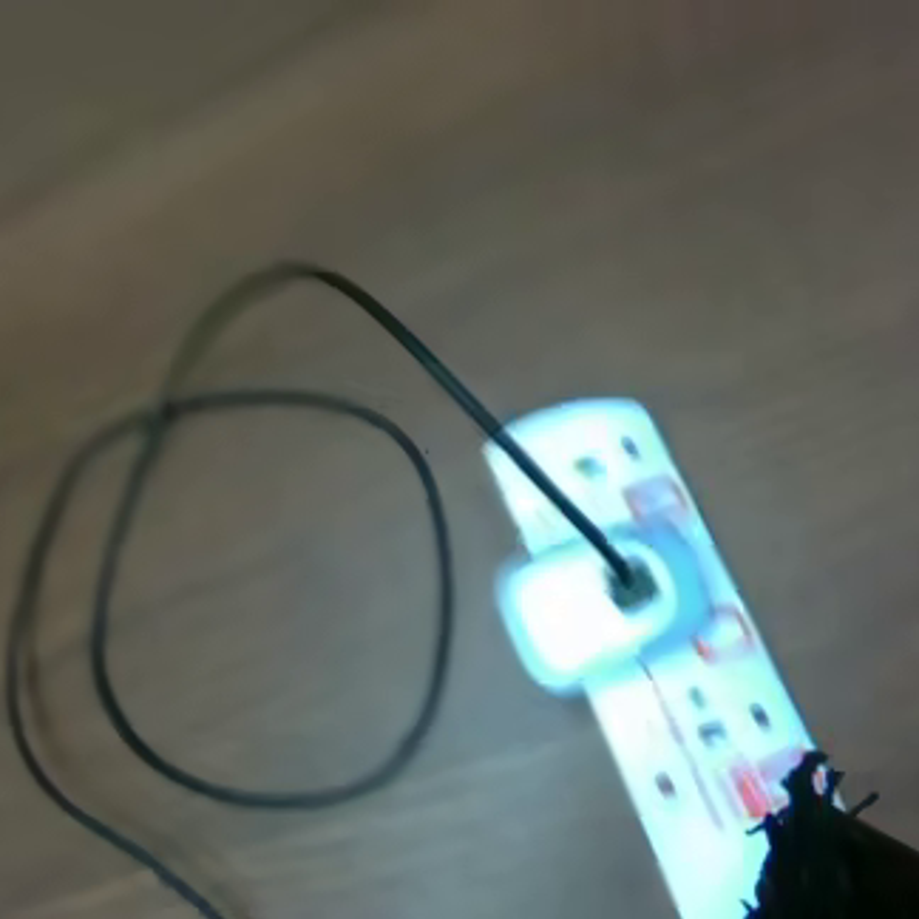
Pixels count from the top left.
> Is the strip near 648,667 inside 440 millimeters of the manipulator's finger tips?
yep
